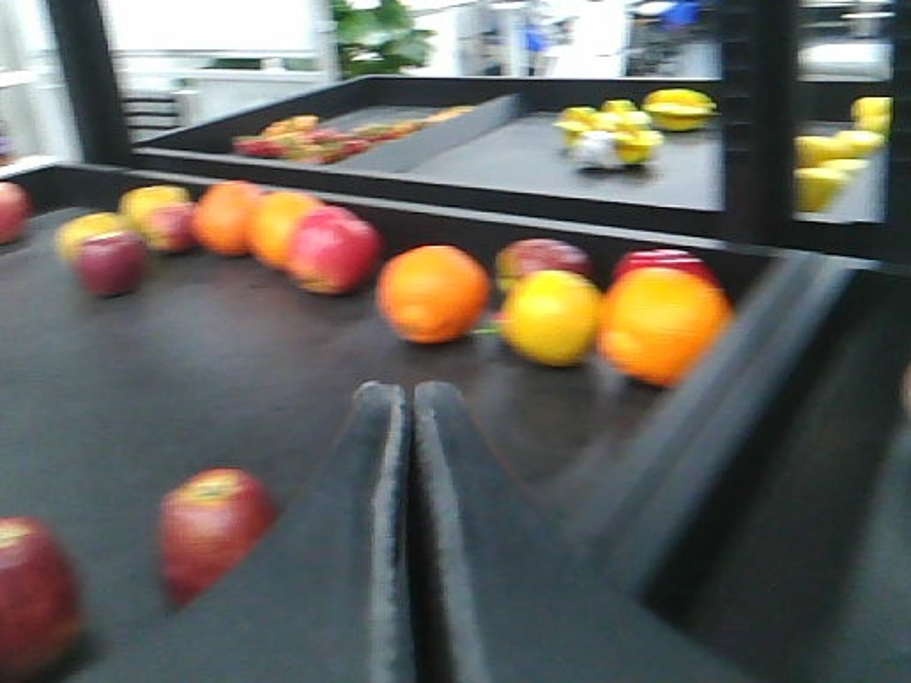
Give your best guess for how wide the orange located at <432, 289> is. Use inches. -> About 4.2 in.
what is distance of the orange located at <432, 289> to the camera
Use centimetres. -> About 79.3 cm.
